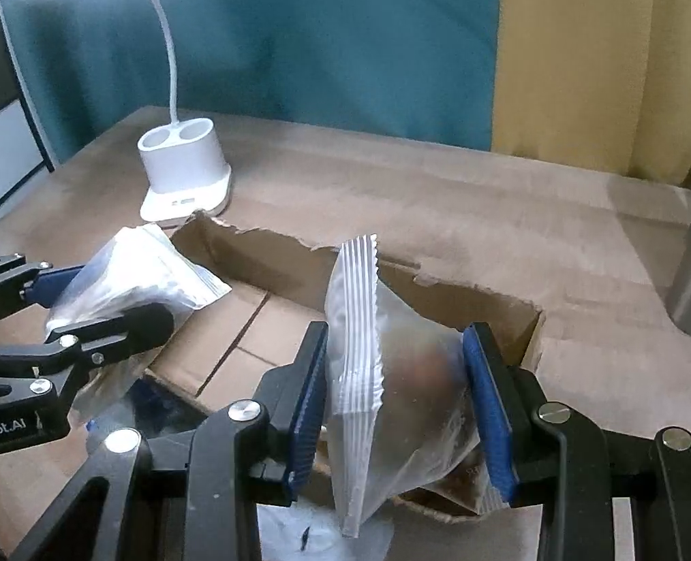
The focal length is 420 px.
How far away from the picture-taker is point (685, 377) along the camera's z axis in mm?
222

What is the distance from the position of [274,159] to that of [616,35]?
1.289 ft

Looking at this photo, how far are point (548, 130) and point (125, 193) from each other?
504 mm

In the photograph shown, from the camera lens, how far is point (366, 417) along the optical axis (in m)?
0.09

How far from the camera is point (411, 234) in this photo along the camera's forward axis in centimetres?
36.9

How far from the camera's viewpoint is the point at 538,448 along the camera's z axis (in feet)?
0.24

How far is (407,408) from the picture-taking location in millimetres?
97

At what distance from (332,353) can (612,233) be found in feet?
1.12

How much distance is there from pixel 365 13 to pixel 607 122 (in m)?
0.28

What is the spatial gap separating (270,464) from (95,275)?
15.3cm

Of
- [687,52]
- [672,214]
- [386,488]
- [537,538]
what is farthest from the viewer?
[672,214]

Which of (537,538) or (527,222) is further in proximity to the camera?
(527,222)

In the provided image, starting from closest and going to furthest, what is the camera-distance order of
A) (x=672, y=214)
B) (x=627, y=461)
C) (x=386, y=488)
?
(x=627, y=461)
(x=386, y=488)
(x=672, y=214)

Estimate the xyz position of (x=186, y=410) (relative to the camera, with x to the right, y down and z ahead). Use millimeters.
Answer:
(-107, 88, 257)

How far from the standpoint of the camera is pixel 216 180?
1.430 ft

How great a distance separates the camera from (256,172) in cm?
46.6

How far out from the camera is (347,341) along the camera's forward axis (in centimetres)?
9.9

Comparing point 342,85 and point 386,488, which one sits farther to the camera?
point 342,85

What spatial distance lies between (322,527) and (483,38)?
0.42m

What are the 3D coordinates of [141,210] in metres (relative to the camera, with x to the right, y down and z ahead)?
(-0.226, -0.069, 0.419)

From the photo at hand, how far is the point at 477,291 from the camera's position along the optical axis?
0.23 meters

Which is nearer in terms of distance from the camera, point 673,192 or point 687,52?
point 687,52

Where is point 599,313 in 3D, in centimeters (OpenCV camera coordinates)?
(19.1, 3.1, 27.8)
